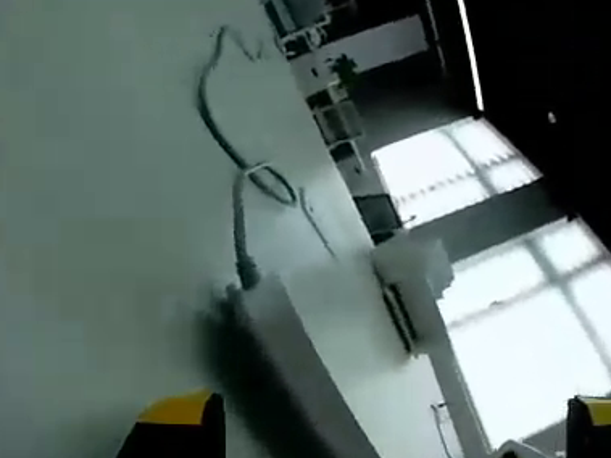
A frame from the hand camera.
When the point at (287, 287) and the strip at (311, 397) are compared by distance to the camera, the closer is the strip at (311, 397).
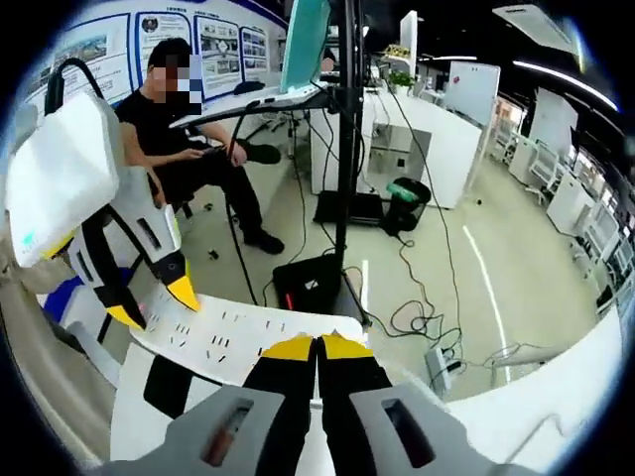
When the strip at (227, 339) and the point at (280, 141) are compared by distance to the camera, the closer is the strip at (227, 339).
